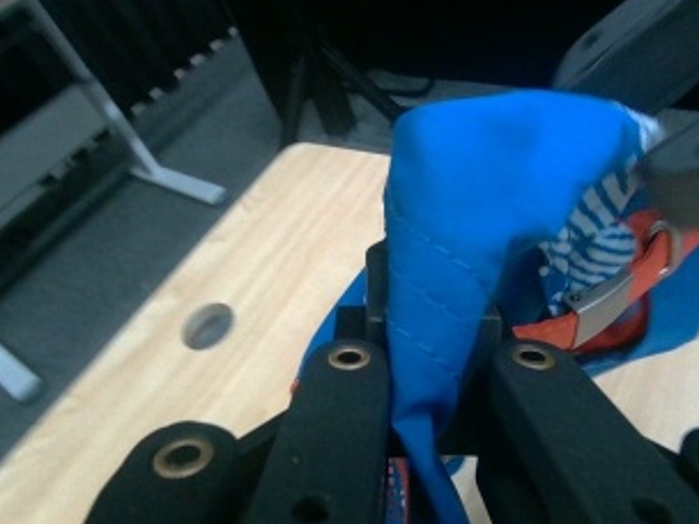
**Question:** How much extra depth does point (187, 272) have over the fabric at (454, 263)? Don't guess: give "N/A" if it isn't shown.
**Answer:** 17.3 inches

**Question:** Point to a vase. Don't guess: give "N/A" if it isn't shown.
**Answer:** N/A

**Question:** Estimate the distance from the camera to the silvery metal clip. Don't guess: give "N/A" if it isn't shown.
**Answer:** 4.3 inches

